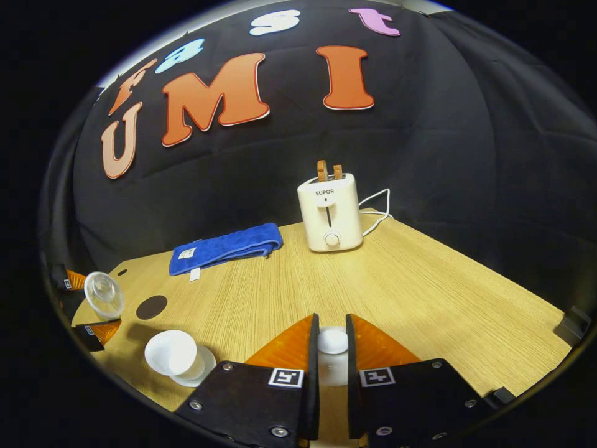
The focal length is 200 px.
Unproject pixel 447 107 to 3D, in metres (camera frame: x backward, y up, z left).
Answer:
(-0.424, 0.472, -0.489)

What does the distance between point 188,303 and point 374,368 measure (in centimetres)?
38.5

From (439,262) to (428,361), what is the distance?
0.972 feet

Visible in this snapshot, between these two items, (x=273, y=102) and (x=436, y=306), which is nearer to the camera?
(x=436, y=306)

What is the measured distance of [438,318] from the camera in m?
0.172

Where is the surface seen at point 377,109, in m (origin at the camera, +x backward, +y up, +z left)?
(-0.528, 0.443, -0.249)

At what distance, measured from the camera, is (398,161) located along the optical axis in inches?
24.06

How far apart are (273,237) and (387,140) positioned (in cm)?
52.0

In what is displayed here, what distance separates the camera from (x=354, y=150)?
1.938 feet

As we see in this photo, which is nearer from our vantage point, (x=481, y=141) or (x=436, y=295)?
(x=436, y=295)

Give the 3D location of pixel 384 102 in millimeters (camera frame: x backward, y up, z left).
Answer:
(-515, 478, -274)

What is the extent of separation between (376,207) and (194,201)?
64.2 centimetres

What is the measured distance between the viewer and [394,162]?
612mm

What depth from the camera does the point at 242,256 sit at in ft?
1.657

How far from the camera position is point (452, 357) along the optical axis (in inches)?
4.28

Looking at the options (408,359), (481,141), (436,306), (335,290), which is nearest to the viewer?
(408,359)

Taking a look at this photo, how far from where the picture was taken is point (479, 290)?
0.180 metres

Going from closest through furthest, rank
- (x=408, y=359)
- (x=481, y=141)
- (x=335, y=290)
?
(x=408, y=359) → (x=335, y=290) → (x=481, y=141)

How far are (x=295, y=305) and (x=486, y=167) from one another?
73.3 centimetres

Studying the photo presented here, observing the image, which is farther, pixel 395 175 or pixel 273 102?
pixel 395 175

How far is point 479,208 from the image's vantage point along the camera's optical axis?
477mm

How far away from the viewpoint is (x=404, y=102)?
509 mm

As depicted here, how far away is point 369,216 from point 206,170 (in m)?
0.561
